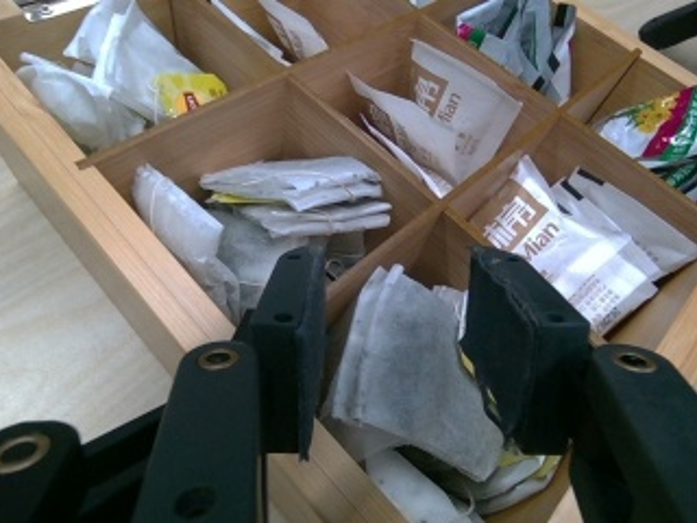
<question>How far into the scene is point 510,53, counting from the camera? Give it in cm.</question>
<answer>Depth: 18.0 cm.</answer>
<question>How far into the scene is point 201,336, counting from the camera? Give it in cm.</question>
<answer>Depth: 10.7 cm.</answer>
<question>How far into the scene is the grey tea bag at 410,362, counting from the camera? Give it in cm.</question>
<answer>Depth: 10.8 cm.</answer>
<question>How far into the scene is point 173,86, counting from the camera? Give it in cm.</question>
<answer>Depth: 15.7 cm.</answer>
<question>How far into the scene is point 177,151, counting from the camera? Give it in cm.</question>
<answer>Depth: 14.5 cm.</answer>
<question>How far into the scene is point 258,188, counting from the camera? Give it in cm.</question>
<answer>Depth: 13.2 cm.</answer>
